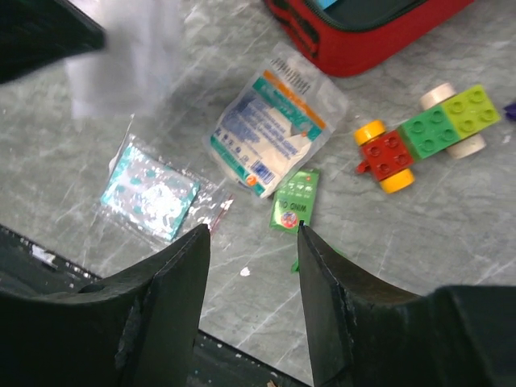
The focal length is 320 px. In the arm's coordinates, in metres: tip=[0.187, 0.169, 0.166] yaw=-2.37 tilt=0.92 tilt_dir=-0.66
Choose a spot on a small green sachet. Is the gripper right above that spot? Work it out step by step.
Small green sachet: at (293, 199)
Where the gripper would land: (287, 217)
Offset right in the image ≈ 0.006 m
Offset up in the image ≈ 0.016 m
Image right, in the arm's axes = (cos(yaw), sin(yaw)) = (cos(-2.37), sin(-2.37)) = (-0.717, -0.697)
Image up, in the arm's axes = (-sin(yaw), cos(yaw)) = (0.697, -0.717)
Move = offset right × image right + offset up × image up = 0.006 × (-0.717, -0.697) + 0.016 × (0.697, -0.717) = (0.007, -0.016) m
Target = tip + move = (0.187, 0.169) + (0.007, -0.016) = (0.194, 0.153) m
Length of the move = √(0.007² + (-0.016)²) = 0.017 m
Lined up (within 0.02 m)? 0.017 < 0.02, so yes
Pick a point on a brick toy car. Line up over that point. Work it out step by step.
Brick toy car: at (422, 133)
Where the gripper would land: (287, 217)
Offset right in the image ≈ 0.107 m
Offset up in the image ≈ 0.067 m
Image right, in the arm's axes = (cos(yaw), sin(yaw)) = (cos(-2.37), sin(-2.37)) = (-0.717, -0.697)
Image up, in the arm's axes = (-sin(yaw), cos(yaw)) = (0.697, -0.717)
Move = offset right × image right + offset up × image up = 0.107 × (-0.717, -0.697) + 0.067 × (0.697, -0.717) = (-0.030, -0.123) m
Target = tip + move = (0.187, 0.169) + (-0.030, -0.123) = (0.157, 0.046) m
Length of the move = √((-0.030)² + (-0.123)²) = 0.127 m
Lined up already (within 0.02 m)? 0.127 ≥ 0.02, so no
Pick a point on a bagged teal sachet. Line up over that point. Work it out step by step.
Bagged teal sachet: at (150, 197)
Where the gripper would land: (287, 217)
Offset right in the image ≈ -0.140 m
Offset up in the image ≈ 0.018 m
Image right, in the arm's axes = (cos(yaw), sin(yaw)) = (cos(-2.37), sin(-2.37)) = (-0.717, -0.697)
Image up, in the arm's axes = (-sin(yaw), cos(yaw)) = (0.697, -0.717)
Move = offset right × image right + offset up × image up = -0.140 × (-0.717, -0.697) + 0.018 × (0.697, -0.717) = (0.113, 0.085) m
Target = tip + move = (0.187, 0.169) + (0.113, 0.085) = (0.300, 0.254) m
Length of the move = √(0.113² + 0.085²) = 0.141 m
Lined up already (within 0.02 m)? 0.141 ≥ 0.02, so no
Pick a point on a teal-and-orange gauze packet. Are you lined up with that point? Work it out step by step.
Teal-and-orange gauze packet: at (270, 129)
Where the gripper would land: (287, 217)
Offset right in the image ≈ -0.015 m
Offset up in the image ≈ 0.080 m
Image right, in the arm's axes = (cos(yaw), sin(yaw)) = (cos(-2.37), sin(-2.37)) = (-0.717, -0.697)
Image up, in the arm's axes = (-sin(yaw), cos(yaw)) = (0.697, -0.717)
Move = offset right × image right + offset up × image up = -0.015 × (-0.717, -0.697) + 0.080 × (0.697, -0.717) = (0.067, -0.047) m
Target = tip + move = (0.187, 0.169) + (0.067, -0.047) = (0.254, 0.122) m
Length of the move = √(0.067² + (-0.047)²) = 0.082 m
Lined up (within 0.02 m)? 0.082 ≥ 0.02, so no
